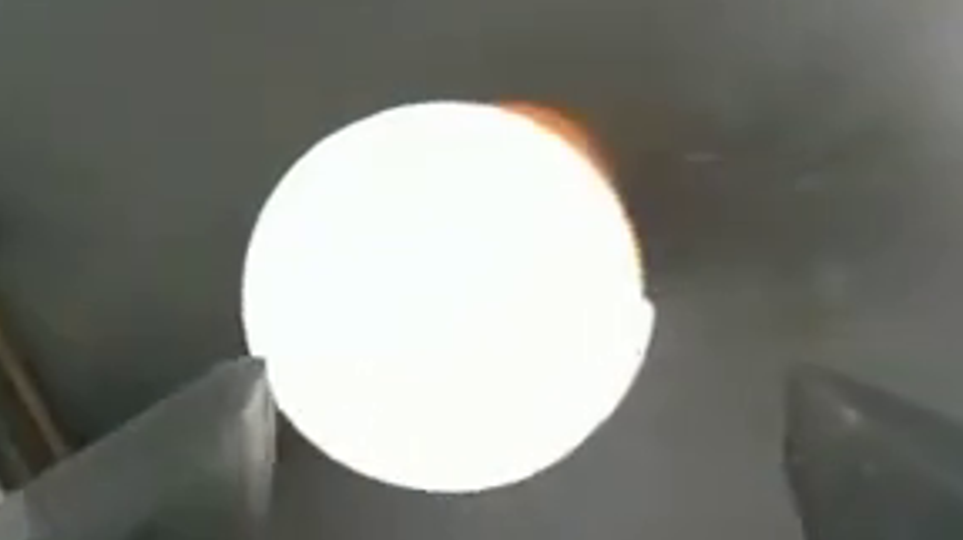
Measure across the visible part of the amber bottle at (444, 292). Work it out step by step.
Real size ≈ 4.3 cm
Endpoints: (359, 123), (535, 474)
Apparent size = √((535 - 359)² + (474 - 123)²) = 393 px
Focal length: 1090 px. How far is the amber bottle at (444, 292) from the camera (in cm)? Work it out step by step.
Depth = focal length · real size / apparent size = 1090 · 4.3 / 393 = 11.9 cm
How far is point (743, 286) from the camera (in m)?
0.181
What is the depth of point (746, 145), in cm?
17.7
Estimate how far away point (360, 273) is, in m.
0.121
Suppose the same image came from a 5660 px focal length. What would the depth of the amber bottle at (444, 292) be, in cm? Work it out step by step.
Depth = focal length · real size / apparent size = 5660 · 4.3 / 393 = 61.9 cm
